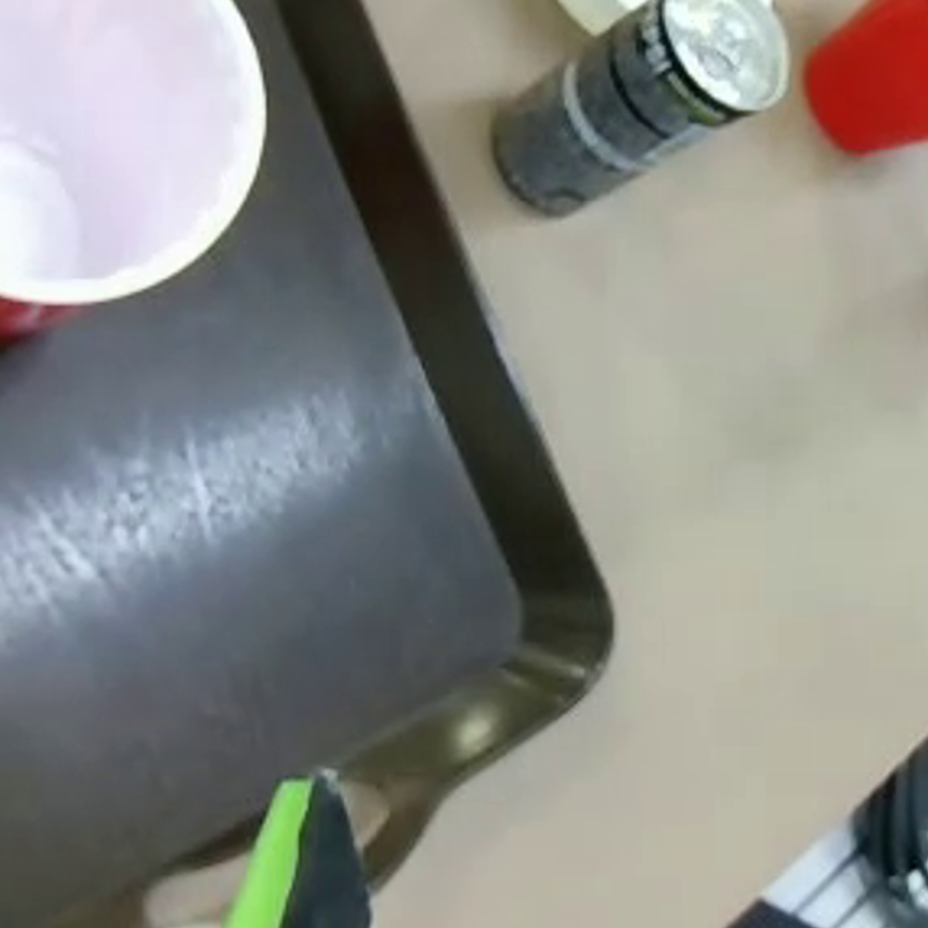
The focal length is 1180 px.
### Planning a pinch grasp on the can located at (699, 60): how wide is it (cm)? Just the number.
4.6

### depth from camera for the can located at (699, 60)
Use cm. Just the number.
36.2

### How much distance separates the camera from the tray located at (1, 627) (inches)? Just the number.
11.6

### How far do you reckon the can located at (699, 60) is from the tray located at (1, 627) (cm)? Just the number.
26.9

